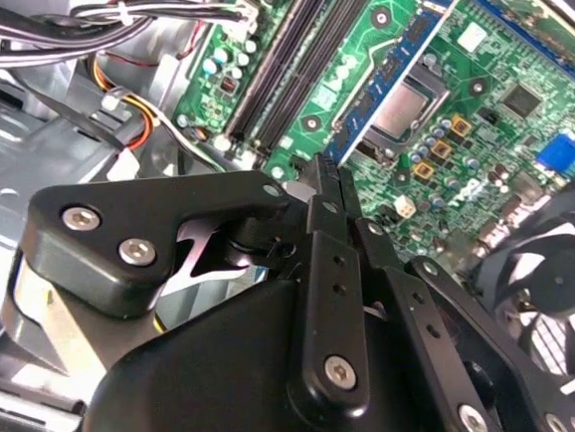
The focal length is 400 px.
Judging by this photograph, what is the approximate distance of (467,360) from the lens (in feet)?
0.339

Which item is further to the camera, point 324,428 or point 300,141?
point 300,141

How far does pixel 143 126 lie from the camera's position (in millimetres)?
241

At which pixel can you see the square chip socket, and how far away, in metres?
(405, 109), 0.244 metres

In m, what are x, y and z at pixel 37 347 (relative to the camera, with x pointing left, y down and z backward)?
(0.055, 0.029, -0.087)

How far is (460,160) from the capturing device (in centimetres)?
26.7

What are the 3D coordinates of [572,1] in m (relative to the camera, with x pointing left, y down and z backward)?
(-0.114, -0.086, -0.151)

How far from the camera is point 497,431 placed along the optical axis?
0.224ft

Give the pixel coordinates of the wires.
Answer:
(129,16)

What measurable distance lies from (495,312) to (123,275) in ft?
0.745

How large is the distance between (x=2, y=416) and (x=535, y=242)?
0.961 ft

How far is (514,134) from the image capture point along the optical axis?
0.255 meters

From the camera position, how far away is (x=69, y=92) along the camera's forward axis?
0.755 feet

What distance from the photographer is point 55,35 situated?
171 millimetres

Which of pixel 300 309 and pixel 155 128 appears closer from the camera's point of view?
pixel 300 309

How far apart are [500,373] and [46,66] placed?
237mm

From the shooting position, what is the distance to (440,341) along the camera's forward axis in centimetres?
8.4

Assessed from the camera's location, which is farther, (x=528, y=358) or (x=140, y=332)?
(x=528, y=358)

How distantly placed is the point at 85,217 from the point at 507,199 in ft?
0.940
